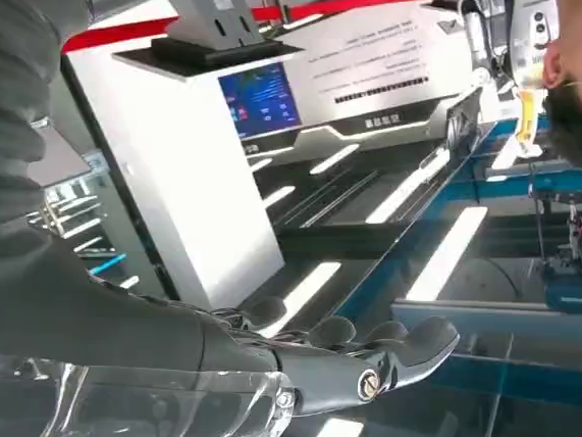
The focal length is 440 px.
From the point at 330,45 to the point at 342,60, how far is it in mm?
277

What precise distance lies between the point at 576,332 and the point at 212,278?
97.32 inches

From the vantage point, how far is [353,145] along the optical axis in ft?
19.662

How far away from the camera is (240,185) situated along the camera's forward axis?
3738 millimetres

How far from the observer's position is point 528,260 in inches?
113.20

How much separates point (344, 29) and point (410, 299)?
183.12 inches

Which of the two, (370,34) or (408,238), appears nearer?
(408,238)

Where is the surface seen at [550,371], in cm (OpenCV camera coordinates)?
(115.5, 68.0, 182.5)

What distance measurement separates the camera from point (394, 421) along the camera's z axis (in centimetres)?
214.0

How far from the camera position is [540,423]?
73.01 inches

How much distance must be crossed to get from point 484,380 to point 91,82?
3127 mm

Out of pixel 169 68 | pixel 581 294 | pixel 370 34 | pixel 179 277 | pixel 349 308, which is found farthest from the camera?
pixel 370 34

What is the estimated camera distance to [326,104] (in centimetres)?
641.6

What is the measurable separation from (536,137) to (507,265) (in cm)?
140.1

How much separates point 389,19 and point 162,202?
411.3cm

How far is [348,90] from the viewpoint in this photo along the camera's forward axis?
6244 millimetres

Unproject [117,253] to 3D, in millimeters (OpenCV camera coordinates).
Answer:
(-1436, 296, 3866)

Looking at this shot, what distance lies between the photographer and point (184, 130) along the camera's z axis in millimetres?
3437

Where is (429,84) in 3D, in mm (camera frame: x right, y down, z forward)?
(1839, -1778, 5671)

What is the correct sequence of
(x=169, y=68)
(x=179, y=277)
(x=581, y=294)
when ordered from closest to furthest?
(x=169, y=68)
(x=581, y=294)
(x=179, y=277)

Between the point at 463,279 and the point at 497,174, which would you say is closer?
the point at 463,279

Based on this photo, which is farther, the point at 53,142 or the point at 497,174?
the point at 497,174

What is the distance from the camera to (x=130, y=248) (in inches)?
147.34
